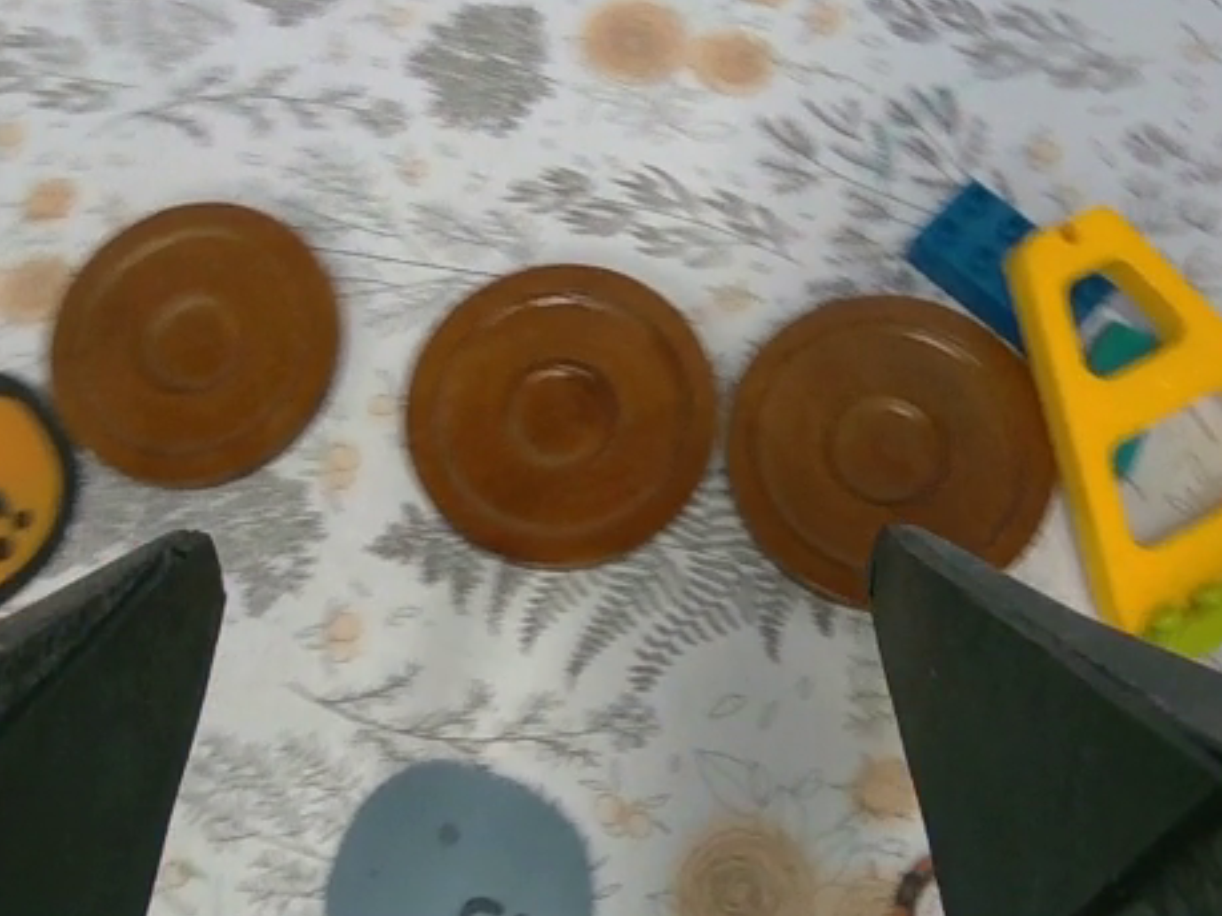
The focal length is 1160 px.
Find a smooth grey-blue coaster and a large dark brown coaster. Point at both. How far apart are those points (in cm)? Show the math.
Smooth grey-blue coaster: at (464, 866), depth ≈ 35.9 cm
Large dark brown coaster: at (565, 390), depth ≈ 40.4 cm
Difference across the image ≈ 15.3 cm
Depth difference = 40.4 - 35.9 = 4.5 cm
Straight-line distance = √(difference across the image² + depth difference²) = √(15.3² + 4.5²) = 15.9 cm
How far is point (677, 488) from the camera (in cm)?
38.3
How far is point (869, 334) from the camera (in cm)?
39.7
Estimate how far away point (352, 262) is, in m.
0.433
